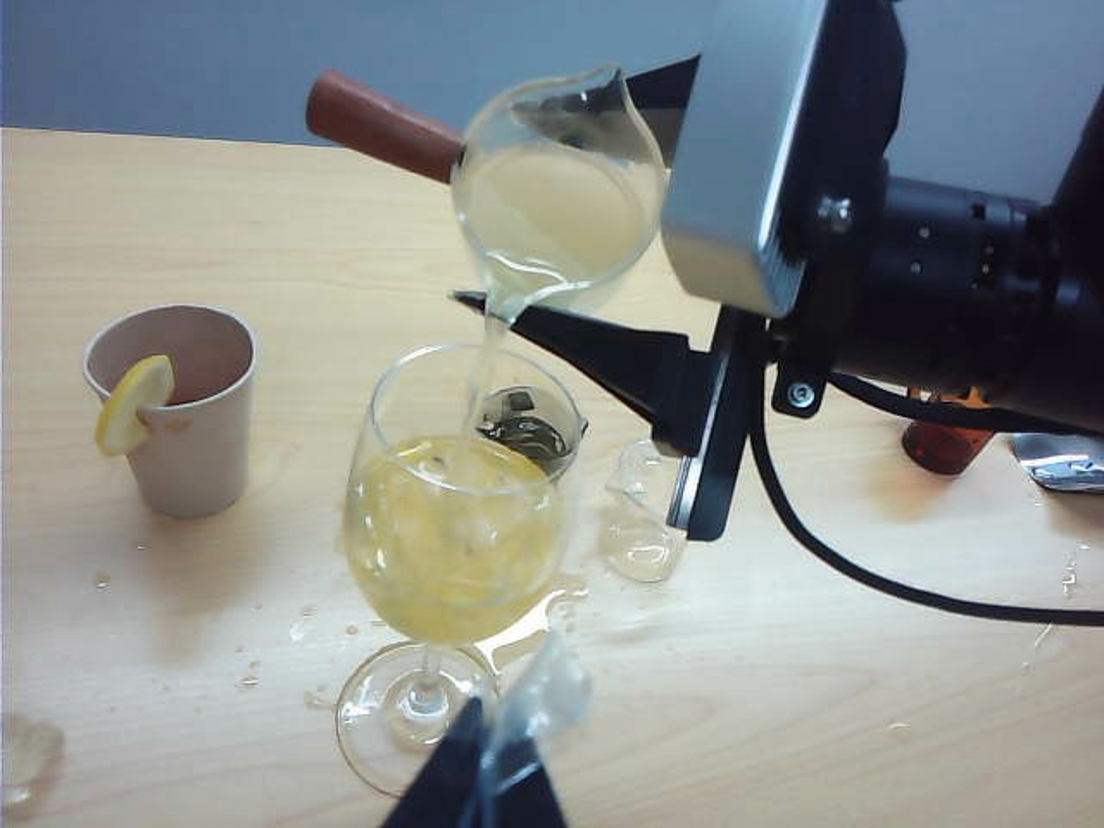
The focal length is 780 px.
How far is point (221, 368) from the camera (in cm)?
41.6
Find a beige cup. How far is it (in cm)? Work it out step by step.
Position in the image: (190, 466)
Edge pixels: (147, 311), (237, 497)
Apparent size = √((237 - 147)² + (497 - 311)²) = 207 px
Physical size ≈ 10.7 cm
Depth = focal length · physical size / apparent size = 780 · 10.7 / 207 = 40.3 cm
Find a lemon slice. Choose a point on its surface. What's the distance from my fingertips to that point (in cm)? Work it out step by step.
Where the fingertips would meet: at (490, 729), depth ≈ 9.5 cm
Lemon slice: at (147, 383), depth ≈ 34.1 cm
Ahead = object depth - fingertip depth = 34.1 - 9.5 = 24.6 cm
Right of the fingertips ≈ -17.2 cm
Down from the fingertips ≈ -5.2 cm
Total distance = √(ahead² + right² + down²) = √(24.6² + (-17.2)² + (-5.2)²) = 30.5 cm
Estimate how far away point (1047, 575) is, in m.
0.53
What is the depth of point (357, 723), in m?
0.36
